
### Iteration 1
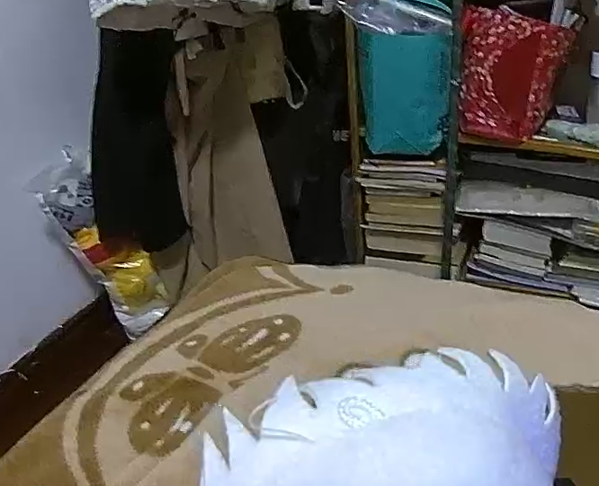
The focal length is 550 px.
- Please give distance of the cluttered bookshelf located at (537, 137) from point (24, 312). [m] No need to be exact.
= 1.12

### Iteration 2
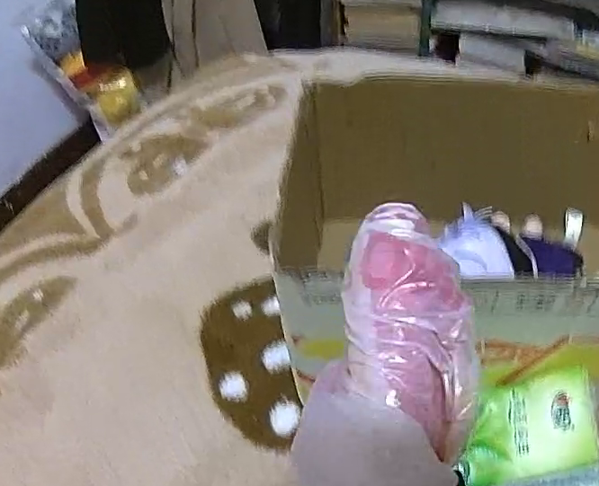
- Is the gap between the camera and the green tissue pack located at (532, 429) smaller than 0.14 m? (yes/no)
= No
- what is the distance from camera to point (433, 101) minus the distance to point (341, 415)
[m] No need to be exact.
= 0.20
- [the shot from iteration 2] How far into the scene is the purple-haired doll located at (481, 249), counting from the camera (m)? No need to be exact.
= 0.26
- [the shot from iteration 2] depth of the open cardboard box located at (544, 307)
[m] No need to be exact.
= 0.20

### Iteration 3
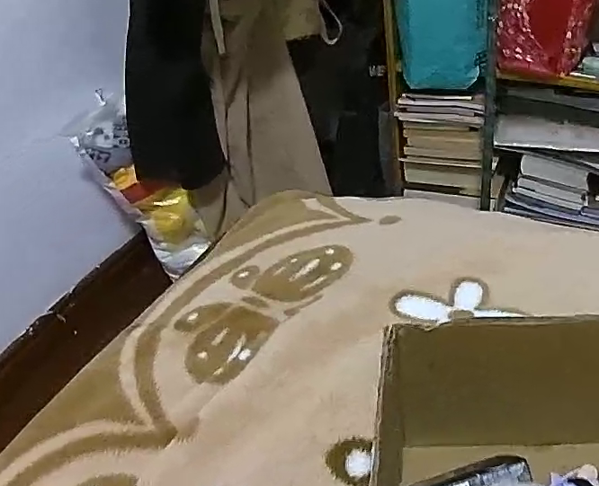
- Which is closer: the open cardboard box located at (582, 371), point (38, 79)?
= open cardboard box located at (582, 371)
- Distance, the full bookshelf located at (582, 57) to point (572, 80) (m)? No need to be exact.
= 0.08
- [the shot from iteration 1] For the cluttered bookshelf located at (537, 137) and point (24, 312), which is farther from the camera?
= point (24, 312)
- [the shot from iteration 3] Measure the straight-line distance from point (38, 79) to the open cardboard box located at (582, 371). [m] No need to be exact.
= 1.12

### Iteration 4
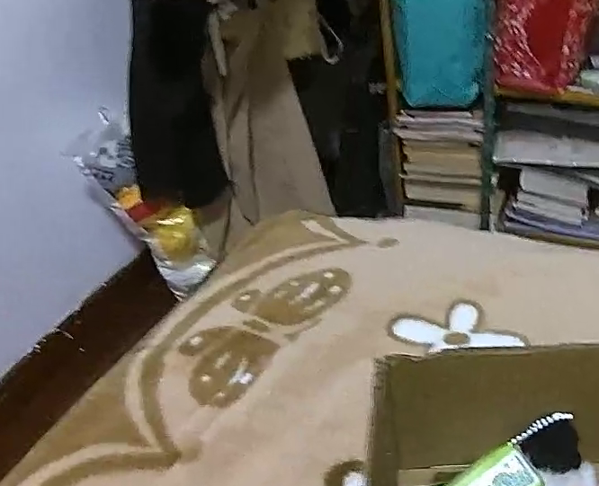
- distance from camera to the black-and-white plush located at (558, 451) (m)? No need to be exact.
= 0.25
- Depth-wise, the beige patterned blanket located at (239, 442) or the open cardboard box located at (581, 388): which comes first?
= open cardboard box
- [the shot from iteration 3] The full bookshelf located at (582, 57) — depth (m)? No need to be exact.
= 0.95
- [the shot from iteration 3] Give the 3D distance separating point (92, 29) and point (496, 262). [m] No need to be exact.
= 1.02
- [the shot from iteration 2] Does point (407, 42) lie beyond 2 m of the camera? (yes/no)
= No
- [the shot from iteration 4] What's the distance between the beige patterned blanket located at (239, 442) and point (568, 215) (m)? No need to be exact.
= 0.94
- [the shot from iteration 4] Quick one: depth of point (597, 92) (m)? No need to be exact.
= 0.93
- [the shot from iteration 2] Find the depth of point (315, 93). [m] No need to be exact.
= 0.30
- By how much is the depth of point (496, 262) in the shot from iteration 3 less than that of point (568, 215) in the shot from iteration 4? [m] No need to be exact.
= 0.58
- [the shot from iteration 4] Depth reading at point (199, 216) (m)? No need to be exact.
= 1.18
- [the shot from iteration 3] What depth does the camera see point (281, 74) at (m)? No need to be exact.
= 1.08
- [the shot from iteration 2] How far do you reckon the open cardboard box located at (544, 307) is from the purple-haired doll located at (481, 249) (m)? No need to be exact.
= 0.07
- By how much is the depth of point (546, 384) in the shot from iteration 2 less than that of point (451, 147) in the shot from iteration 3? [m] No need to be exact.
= 0.85
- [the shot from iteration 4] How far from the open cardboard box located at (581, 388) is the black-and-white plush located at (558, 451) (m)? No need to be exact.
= 0.04
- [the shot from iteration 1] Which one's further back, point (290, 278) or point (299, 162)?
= point (299, 162)
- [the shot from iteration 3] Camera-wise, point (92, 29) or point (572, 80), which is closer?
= point (572, 80)
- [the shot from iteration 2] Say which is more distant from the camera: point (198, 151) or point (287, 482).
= point (198, 151)
